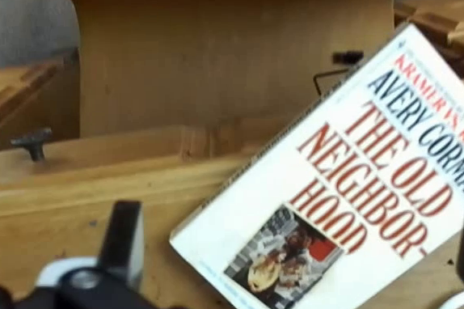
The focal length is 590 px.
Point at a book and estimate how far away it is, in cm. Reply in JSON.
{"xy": [349, 199], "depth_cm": 33.2}
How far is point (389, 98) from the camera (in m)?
0.313
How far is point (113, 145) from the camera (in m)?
0.453
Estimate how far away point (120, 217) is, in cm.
14.5
